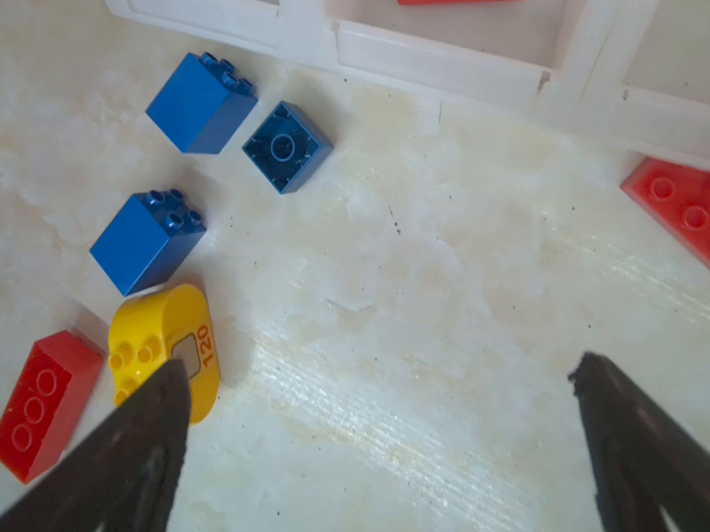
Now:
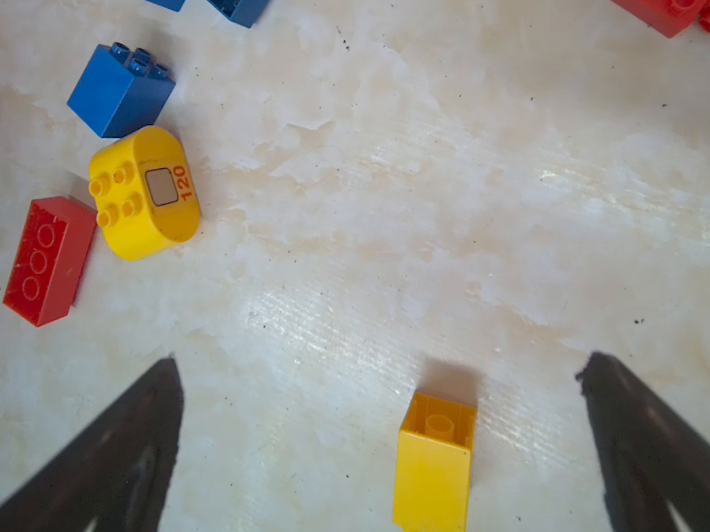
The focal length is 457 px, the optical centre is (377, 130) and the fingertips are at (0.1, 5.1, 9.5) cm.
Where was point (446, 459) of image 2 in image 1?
out of view
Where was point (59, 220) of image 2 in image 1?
[64, 370]
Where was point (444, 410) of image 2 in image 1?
out of view
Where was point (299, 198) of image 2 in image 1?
[331, 381]
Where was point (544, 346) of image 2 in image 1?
out of view
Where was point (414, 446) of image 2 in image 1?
out of view
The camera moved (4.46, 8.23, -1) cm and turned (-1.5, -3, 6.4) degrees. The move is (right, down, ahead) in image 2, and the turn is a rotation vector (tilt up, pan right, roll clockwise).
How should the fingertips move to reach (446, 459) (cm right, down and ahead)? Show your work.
Same point in image 1: out of view, so can't triangulate
Estimated depth: about 19.4 cm
Right of the camera: about 2.9 cm
Down from the camera: about 13.1 cm
From the fingertips = (right, down, depth) - fingertips = (2.9, 13.1, 19.4) - (0.1, 5.1, 9.5) = (2.8, 8.0, 9.9) cm
Is that point where the fingertips would close? no
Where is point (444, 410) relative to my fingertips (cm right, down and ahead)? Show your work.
Same point in image 1: out of view, so can't triangulate
Estimated depth: about 21.8 cm
Right of the camera: about 3.2 cm
Down from the camera: about 12.5 cm
From the fingertips = (right, down, depth) - fingertips = (3.2, 12.5, 21.8) - (0.1, 5.1, 9.5) = (3.1, 7.4, 12.3) cm
Is that point where the fingertips would close? no
